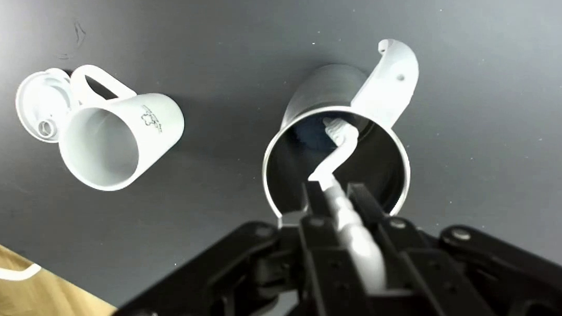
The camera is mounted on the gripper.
I want the one farther from the camera, the spot at (82, 198) or the spot at (199, 90). Answer in a sentence. Of the spot at (82, 198) and the spot at (199, 90), the more distant from the viewpoint is the spot at (82, 198).
distance from camera to the spot at (352, 315)? Answer in a sentence. The distance between the lens and the spot at (352, 315) is 3.1 in.
What's the depth of the spot at (206, 204) in this frame? Answer in a sentence. The estimated depth of the spot at (206, 204) from the camera is 19.9 in.
In this image, is the spot at (206, 244) over 30 in away from the camera? no
How far is the spot at (71, 8) from me, looking through this camera? Tell me briefly. The spot at (71, 8) sits 17.6 in from the camera.
The spot at (474, 131) — depth? Use a full sentence. The camera's distance to the spot at (474, 131) comes out to 17.0 in.
How far apart are the spot at (206, 244) and the spot at (352, 315) in real space, point to point? Answer in a sentence. Measured point to point, the spot at (206, 244) and the spot at (352, 315) are 18.5 in apart.
